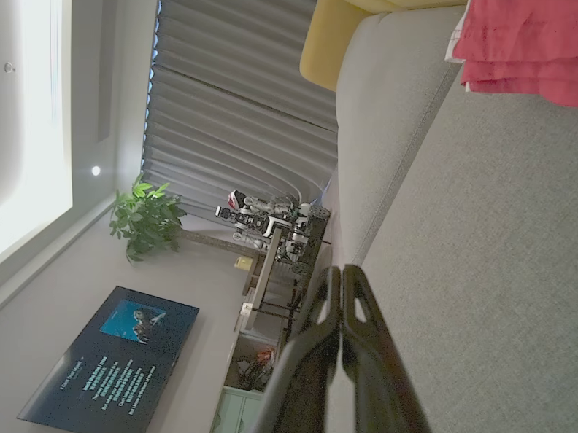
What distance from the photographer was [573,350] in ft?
0.49

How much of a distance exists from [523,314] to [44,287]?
12.094ft

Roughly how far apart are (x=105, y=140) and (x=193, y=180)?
0.99 m

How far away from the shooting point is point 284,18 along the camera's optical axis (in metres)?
3.62

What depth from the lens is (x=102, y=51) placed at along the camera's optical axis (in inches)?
135.43

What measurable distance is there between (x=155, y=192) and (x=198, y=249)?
0.73 meters

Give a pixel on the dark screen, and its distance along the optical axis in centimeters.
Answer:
(109, 367), 267.0 centimeters

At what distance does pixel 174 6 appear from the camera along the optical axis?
12.122ft

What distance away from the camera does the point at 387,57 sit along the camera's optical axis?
941 mm

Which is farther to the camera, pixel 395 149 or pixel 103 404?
pixel 103 404

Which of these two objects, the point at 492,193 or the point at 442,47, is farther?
the point at 442,47

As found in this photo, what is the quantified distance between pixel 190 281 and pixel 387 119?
3.23 metres

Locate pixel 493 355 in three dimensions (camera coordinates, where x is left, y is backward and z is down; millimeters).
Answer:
(-121, -194, 82)

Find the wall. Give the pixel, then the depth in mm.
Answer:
[14, 303], 2949 mm

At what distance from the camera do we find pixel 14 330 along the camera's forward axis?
9.052 feet

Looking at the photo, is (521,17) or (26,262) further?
(26,262)

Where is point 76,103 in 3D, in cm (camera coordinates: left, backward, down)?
(177.2, -331.9, -94.5)

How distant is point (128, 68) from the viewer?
382.5cm

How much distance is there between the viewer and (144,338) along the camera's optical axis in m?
2.93
